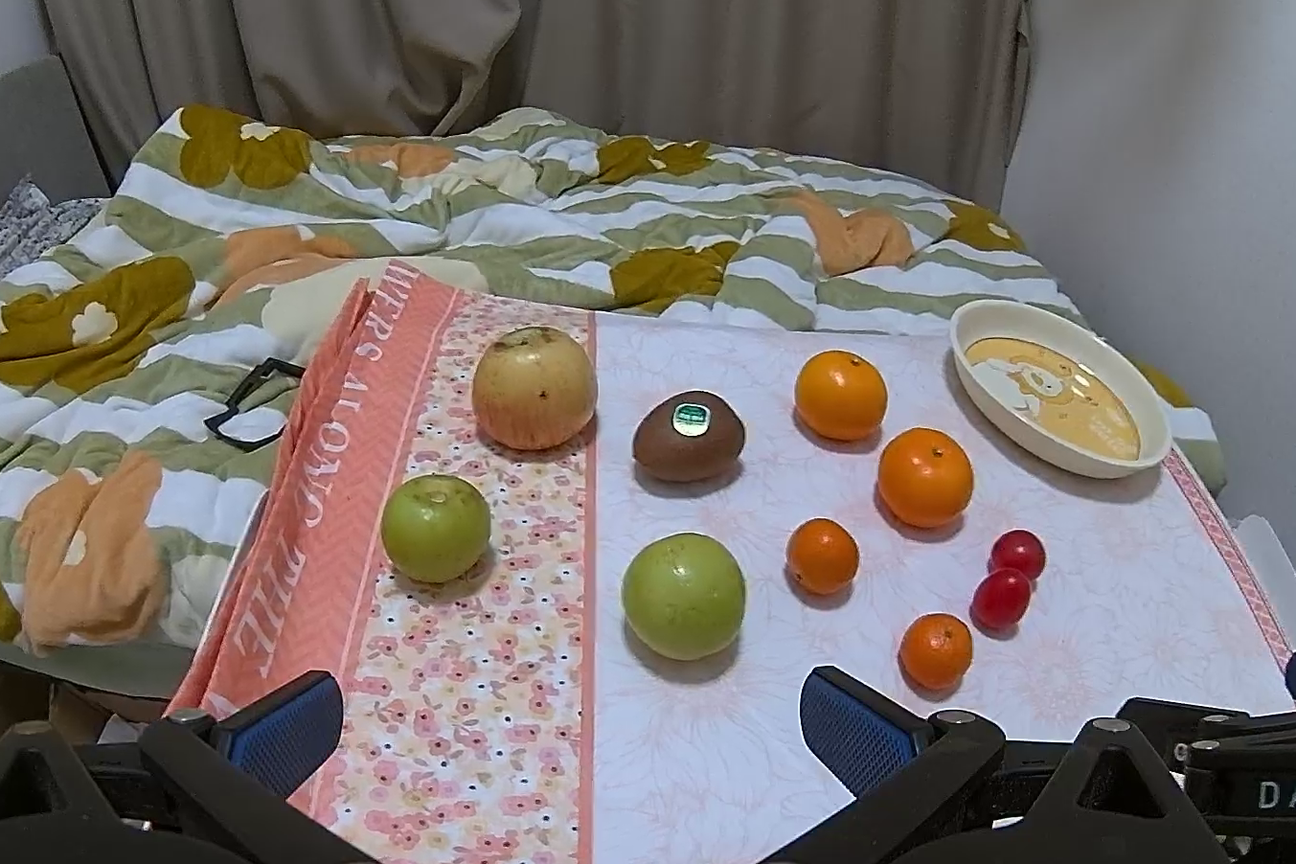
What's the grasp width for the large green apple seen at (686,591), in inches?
2.1 in
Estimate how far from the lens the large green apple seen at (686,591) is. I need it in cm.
29.9 cm
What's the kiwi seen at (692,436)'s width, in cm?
6.0 cm
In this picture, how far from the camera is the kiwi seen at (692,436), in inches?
14.9 in
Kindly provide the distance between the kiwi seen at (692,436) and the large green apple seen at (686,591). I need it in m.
0.111 m
